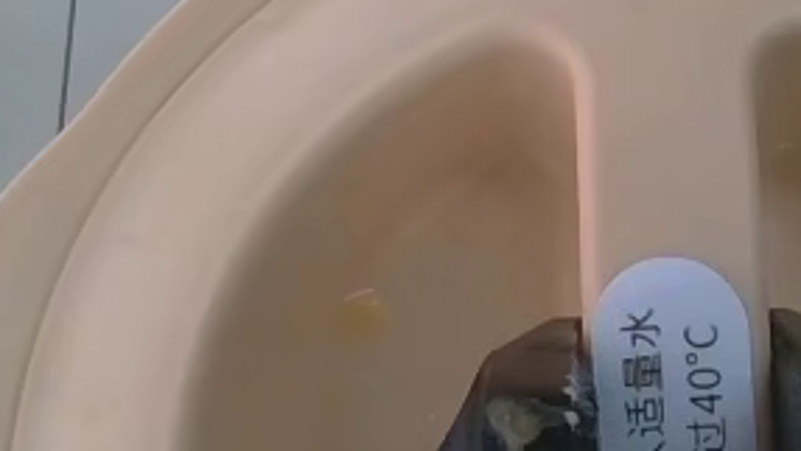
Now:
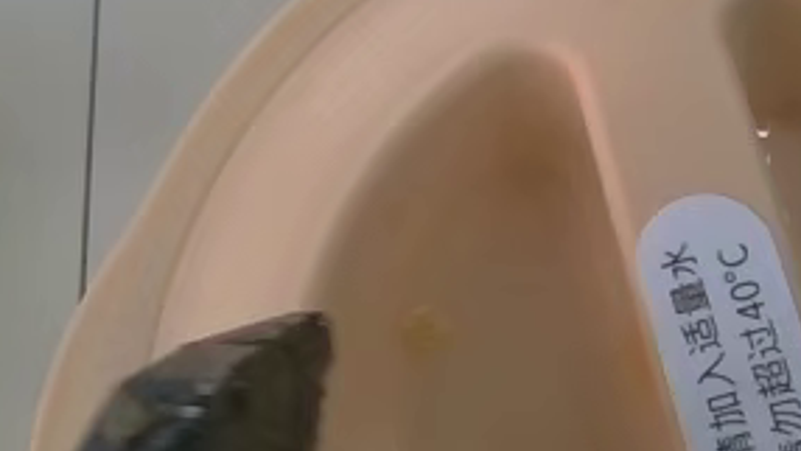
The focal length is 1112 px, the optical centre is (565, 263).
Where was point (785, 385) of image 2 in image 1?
moved
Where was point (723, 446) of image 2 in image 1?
moved
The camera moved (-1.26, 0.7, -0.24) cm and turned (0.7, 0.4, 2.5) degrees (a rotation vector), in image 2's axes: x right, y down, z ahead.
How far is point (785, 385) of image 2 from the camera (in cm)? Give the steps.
Same point in image 1: it moved, so can't triangulate
Depth by eye ≈ 9.6 cm
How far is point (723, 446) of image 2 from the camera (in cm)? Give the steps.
Same point in image 1: it moved, so can't triangulate
Depth by eye ≈ 9.5 cm
